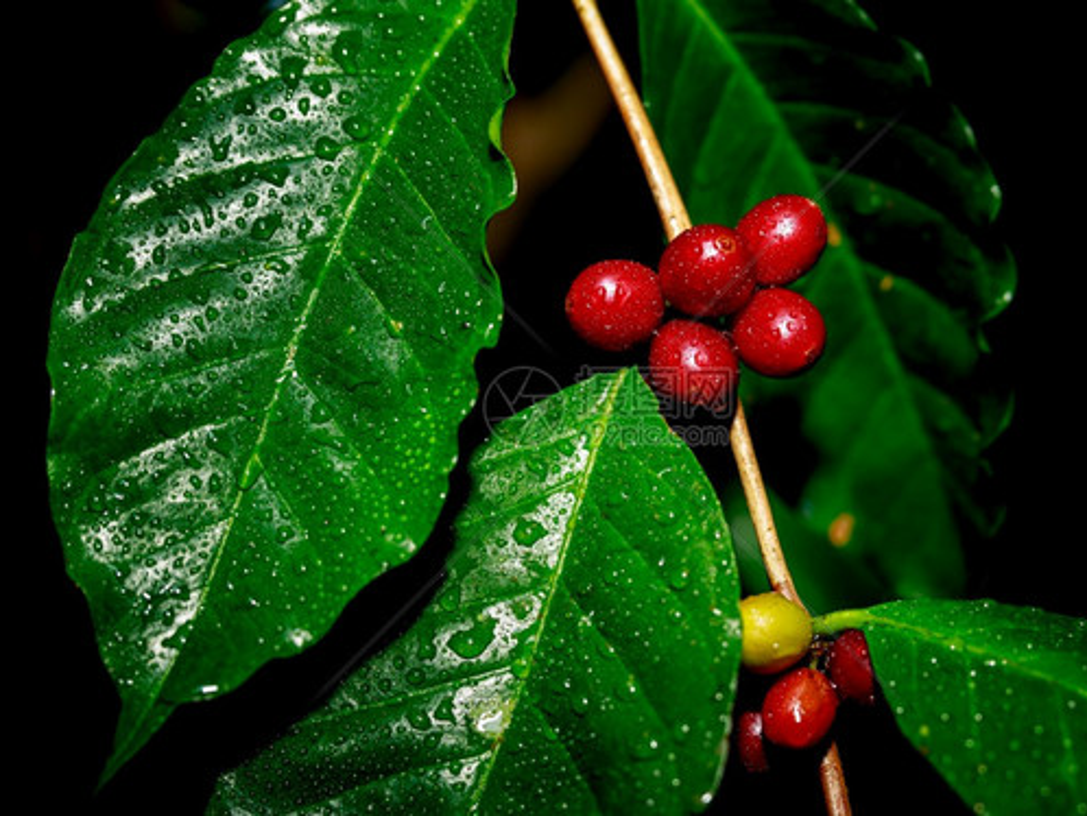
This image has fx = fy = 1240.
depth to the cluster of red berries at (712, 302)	196 mm
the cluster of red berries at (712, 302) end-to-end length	39 mm
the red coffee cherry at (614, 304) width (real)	14 mm
